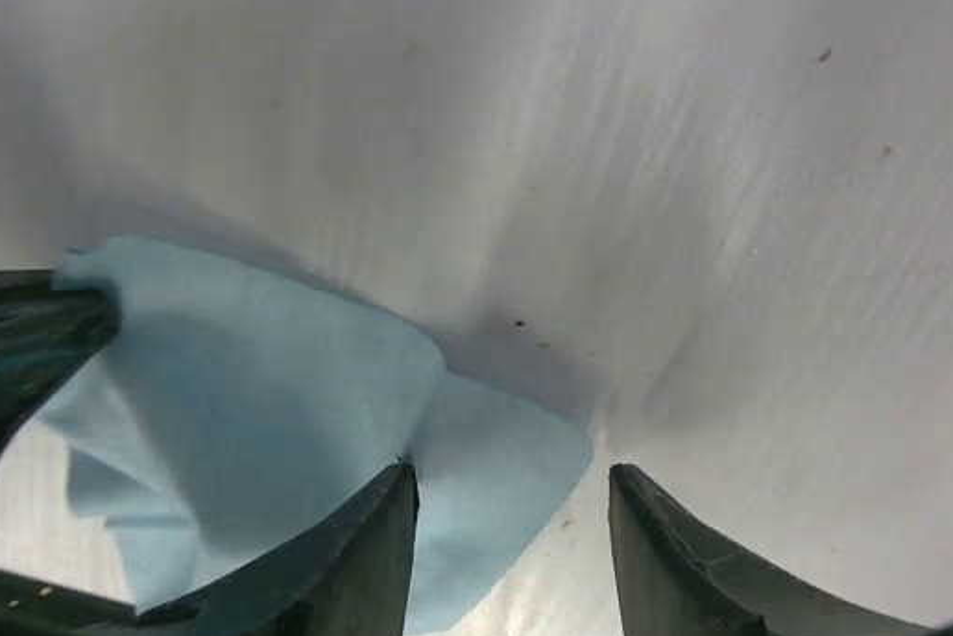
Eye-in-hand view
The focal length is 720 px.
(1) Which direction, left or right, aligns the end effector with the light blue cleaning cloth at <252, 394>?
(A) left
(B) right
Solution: A
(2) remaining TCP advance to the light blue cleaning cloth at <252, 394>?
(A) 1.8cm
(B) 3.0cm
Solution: A
